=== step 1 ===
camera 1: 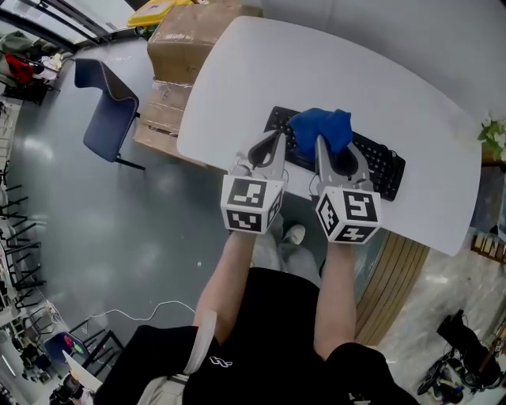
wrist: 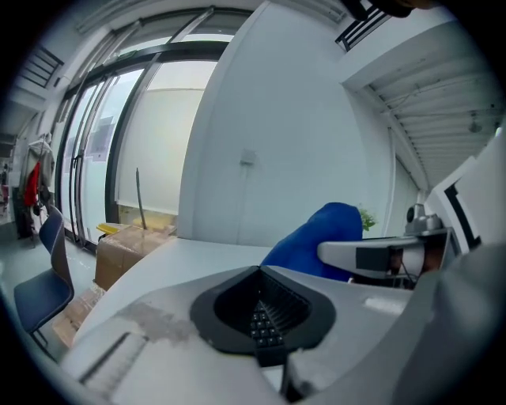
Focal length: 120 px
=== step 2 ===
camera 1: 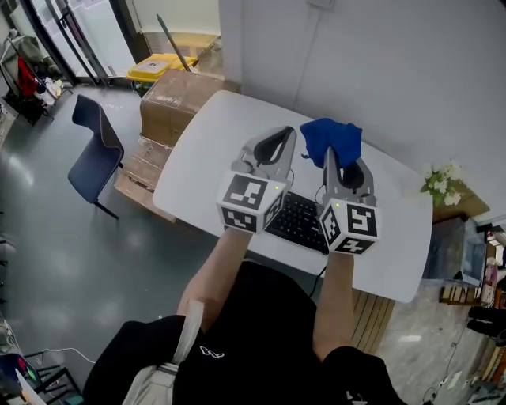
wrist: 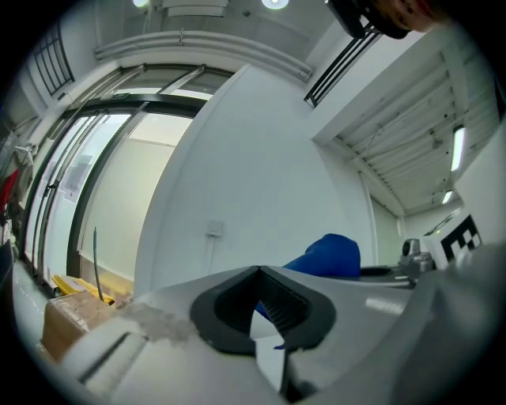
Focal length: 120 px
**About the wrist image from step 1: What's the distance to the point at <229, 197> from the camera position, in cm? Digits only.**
70

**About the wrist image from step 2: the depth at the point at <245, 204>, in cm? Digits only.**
70

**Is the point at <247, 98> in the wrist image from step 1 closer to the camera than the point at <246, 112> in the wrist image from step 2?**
Yes

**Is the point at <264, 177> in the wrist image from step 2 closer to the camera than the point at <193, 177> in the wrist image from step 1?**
No

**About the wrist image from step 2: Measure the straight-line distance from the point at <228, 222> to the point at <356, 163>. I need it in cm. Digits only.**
197

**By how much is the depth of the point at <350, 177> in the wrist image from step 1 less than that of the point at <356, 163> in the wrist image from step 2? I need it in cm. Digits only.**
55

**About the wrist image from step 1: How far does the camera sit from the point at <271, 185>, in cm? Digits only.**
75

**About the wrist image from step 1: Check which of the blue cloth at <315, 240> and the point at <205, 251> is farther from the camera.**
point at <205, 251>

